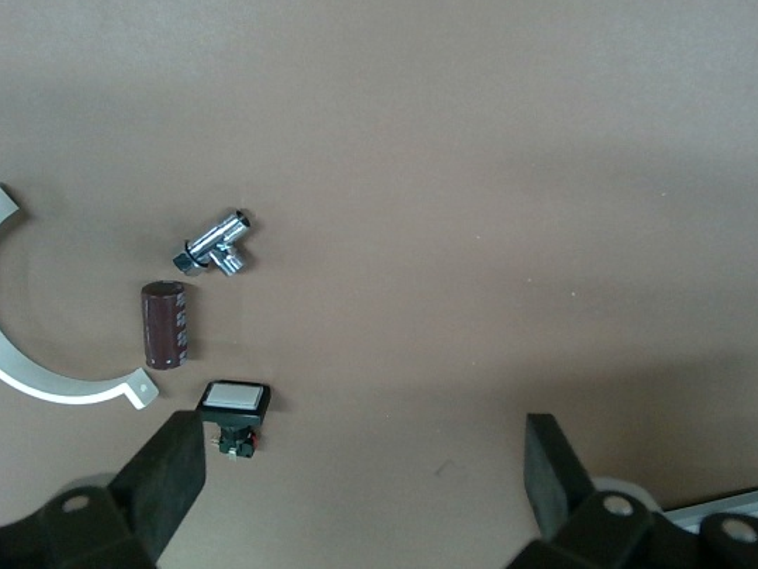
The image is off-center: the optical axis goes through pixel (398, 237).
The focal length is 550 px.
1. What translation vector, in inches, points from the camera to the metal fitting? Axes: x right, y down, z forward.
-5.1, 0.2, 15.2
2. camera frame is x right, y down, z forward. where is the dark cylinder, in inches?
-6.7, 1.7, 15.4
